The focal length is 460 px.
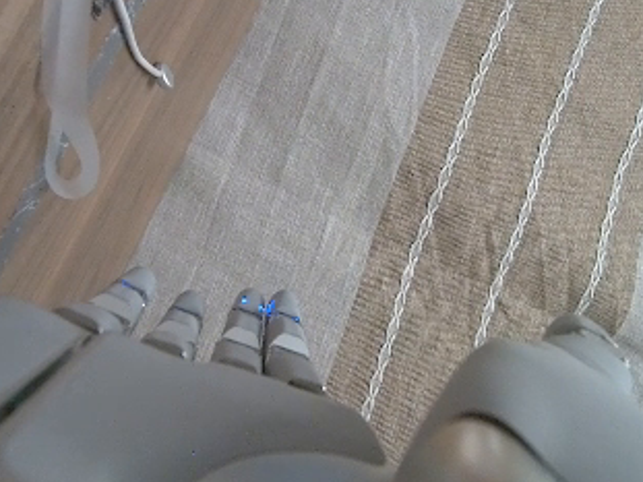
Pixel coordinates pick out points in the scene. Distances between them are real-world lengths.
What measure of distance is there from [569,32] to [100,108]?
1.936ft

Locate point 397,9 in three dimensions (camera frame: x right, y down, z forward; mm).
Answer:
(93, -263, 576)

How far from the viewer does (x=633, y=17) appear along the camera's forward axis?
628 millimetres

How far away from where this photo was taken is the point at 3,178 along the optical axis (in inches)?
8.26

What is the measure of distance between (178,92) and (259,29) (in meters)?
0.189

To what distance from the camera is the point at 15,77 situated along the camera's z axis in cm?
18.9

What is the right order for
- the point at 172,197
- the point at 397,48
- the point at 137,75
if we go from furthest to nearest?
the point at 397,48
the point at 172,197
the point at 137,75

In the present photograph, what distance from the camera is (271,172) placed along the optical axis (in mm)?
532

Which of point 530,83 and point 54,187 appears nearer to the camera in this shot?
point 54,187

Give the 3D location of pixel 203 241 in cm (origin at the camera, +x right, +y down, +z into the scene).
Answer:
(-13.3, 0.0, 50.9)

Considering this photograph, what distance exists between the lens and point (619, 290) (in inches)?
22.70

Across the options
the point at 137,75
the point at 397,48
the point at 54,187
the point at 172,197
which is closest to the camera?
the point at 54,187

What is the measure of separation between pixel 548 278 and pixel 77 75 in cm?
54.0

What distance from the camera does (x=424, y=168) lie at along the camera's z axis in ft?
1.832

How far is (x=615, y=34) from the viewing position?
62.1 centimetres

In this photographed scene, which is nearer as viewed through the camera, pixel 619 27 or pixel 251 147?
pixel 251 147

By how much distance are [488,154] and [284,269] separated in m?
0.283

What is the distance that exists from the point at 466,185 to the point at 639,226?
0.775 ft

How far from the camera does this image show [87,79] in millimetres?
246

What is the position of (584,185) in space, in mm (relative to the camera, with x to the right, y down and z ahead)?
(328, -64, 591)

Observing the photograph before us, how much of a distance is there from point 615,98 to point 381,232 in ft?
1.158

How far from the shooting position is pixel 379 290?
1.774 ft

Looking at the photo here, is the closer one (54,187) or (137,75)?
(54,187)
